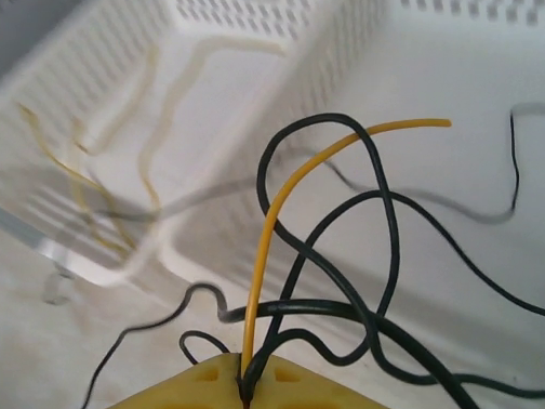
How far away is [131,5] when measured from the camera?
16.07 inches

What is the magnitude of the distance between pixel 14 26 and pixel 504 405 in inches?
25.31

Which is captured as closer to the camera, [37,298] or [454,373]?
[454,373]

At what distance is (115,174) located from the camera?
0.372 metres

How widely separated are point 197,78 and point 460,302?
0.999 feet

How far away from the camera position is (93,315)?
30.5 centimetres

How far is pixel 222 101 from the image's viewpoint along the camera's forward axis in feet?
1.296

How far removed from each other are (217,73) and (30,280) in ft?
0.828

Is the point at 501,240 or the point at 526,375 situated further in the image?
the point at 501,240

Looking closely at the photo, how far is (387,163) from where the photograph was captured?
33.0cm

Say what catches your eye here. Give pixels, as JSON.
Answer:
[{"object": "orange cable", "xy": [271, 218]}]

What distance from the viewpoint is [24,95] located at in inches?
13.57

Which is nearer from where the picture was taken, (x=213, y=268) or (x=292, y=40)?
(x=213, y=268)

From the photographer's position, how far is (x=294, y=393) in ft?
0.239

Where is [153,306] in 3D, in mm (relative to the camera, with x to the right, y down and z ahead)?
(-87, 74, 302)

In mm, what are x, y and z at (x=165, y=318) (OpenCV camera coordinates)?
(-76, 81, 295)

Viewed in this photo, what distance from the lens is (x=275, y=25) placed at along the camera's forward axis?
40.2 centimetres

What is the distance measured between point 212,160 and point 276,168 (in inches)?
2.96
